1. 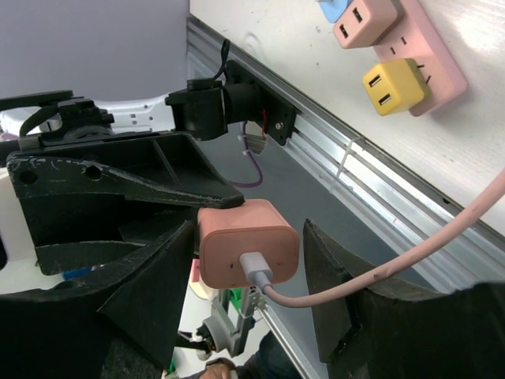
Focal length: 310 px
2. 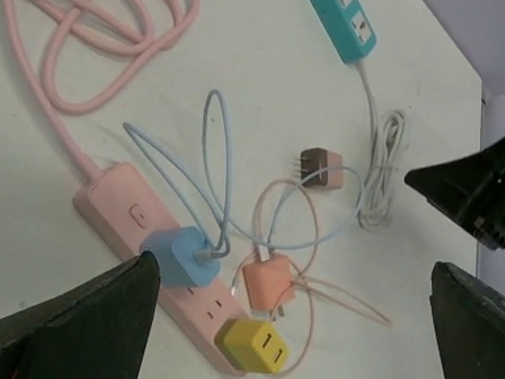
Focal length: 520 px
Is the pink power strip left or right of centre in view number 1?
right

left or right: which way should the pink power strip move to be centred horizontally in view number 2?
right

